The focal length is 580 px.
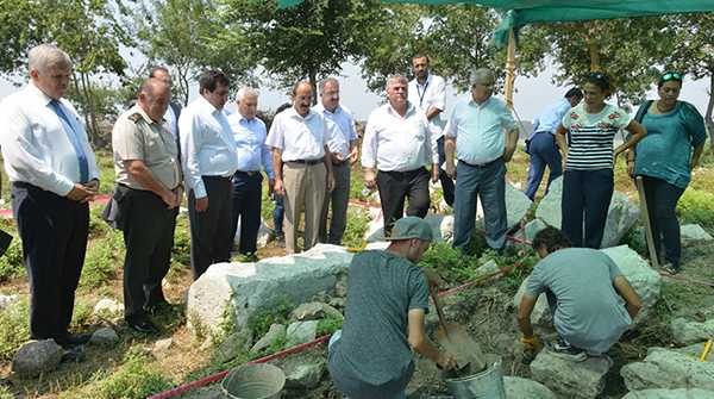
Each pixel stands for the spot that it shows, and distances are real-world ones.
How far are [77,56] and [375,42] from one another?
10.3m

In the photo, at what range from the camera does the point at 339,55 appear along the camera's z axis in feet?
69.7

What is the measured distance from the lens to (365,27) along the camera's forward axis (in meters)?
20.6

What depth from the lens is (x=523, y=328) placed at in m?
3.44

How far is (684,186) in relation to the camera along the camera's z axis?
5062 mm

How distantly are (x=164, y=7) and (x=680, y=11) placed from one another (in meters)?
27.8

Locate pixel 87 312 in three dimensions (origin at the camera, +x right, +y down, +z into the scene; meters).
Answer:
(-2.13, 0.89, 4.54)

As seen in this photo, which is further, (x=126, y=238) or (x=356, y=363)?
(x=126, y=238)

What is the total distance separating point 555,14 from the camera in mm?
5949

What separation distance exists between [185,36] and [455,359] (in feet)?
96.5

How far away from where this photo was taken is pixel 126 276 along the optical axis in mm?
4238

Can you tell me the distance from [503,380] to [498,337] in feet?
2.49

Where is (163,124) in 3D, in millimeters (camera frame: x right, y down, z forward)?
(-1405, -545, 4180)

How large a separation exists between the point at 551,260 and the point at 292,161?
2.95 m

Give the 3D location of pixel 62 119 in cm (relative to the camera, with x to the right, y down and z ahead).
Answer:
(-191, -52, 374)

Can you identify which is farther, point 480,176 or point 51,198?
point 480,176

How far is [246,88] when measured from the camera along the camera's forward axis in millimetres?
5891

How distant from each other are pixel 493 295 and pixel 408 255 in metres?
1.81

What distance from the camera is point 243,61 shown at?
27.7 meters

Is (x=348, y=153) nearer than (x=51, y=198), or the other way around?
(x=51, y=198)

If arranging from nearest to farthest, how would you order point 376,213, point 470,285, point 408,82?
point 470,285
point 408,82
point 376,213

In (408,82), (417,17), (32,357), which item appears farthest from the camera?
(417,17)

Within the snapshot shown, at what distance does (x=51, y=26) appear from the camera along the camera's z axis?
1702 cm
